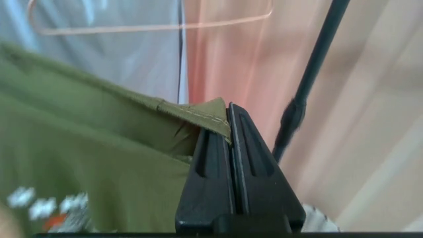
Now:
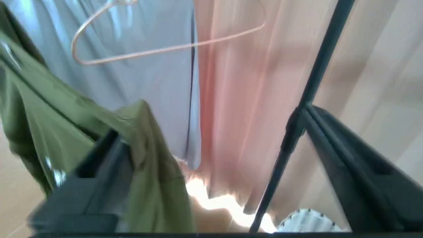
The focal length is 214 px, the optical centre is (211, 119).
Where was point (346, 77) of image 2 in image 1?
[341, 65]
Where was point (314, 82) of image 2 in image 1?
[312, 69]
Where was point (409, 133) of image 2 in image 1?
[404, 122]
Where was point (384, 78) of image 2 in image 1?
[380, 65]
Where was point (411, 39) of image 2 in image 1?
[409, 23]
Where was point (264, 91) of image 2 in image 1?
[256, 82]
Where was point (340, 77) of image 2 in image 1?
[335, 66]
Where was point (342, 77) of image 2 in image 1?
[336, 66]
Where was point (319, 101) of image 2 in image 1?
[313, 91]
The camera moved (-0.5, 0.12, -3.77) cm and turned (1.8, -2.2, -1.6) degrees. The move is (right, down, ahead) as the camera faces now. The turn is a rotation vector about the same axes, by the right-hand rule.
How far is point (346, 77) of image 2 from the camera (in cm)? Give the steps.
In image 1: (341, 65)
Lens distortion: small
Without the rotation = (341, 65) rotated by (-1.8, 2.2, 1.6) degrees = (353, 75)
Disparity in x = 353 - 346 = 7 px, too small to triangulate
Depth by eye ≈ 61.6 cm
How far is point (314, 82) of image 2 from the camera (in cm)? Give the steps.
In image 1: (312, 69)
Lens distortion: small
Without the rotation = (312, 69) rotated by (-1.8, 2.2, 1.6) degrees = (323, 78)
Disparity in x = 323 - 314 = 9 px, too small to triangulate
Depth by eye ≈ 33.4 cm
